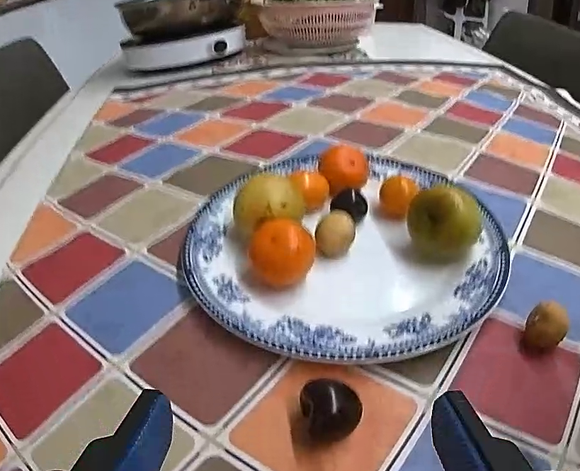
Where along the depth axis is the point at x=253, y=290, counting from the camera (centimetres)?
Around 26 cm.
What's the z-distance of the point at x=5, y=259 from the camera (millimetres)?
Estimated at 312 mm.
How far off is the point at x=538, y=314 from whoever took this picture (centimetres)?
About 21 cm.
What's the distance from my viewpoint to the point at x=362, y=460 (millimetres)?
It's 172 mm away.
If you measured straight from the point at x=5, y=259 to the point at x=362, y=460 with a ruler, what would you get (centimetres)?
My estimate is 32 cm.
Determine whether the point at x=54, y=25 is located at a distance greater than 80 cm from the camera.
Yep.
